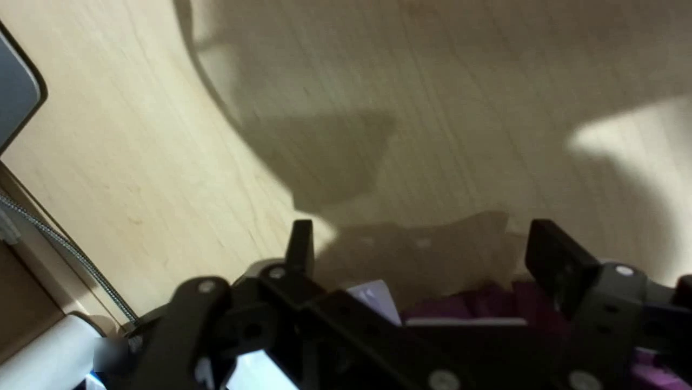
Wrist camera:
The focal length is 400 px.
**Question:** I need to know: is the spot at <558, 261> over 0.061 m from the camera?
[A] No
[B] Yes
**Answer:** B

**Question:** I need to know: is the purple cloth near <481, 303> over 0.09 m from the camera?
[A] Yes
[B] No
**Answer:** A

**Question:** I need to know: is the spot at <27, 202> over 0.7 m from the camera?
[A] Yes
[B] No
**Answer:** B

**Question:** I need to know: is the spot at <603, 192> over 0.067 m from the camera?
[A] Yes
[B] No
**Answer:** A

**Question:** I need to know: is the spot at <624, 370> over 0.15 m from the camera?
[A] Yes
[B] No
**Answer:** B

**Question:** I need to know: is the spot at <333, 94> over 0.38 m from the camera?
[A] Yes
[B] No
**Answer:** B

